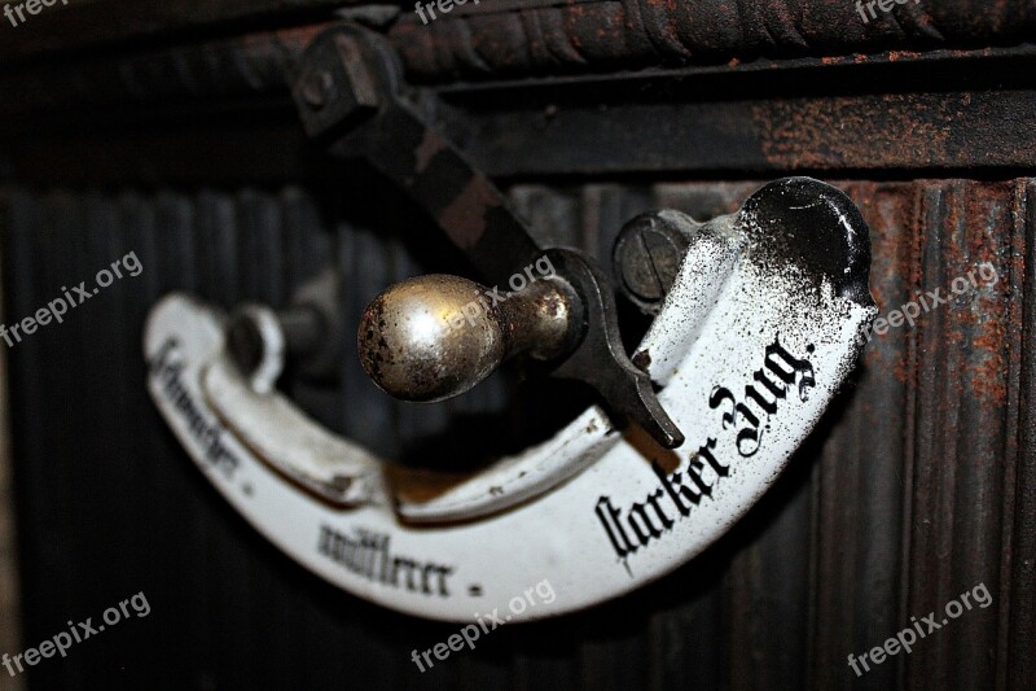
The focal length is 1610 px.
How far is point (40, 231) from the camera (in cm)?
31.9
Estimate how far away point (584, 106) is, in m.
0.239
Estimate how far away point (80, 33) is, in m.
0.279
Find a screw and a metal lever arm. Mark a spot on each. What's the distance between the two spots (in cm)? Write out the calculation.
Screw: at (649, 257), depth ≈ 22.5 cm
Metal lever arm: at (461, 200), depth ≈ 23.6 cm
Gap in the image plane ≈ 2.8 cm
Depth gap = 23.6 - 22.5 = 1.1 cm
Straight-line distance = sqrt(gap in the image plane^2 + depth gap^2) = sqrt(2.8^2 + 1.1^2) = 3.0 cm
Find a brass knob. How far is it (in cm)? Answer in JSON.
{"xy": [461, 333], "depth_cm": 19.7}
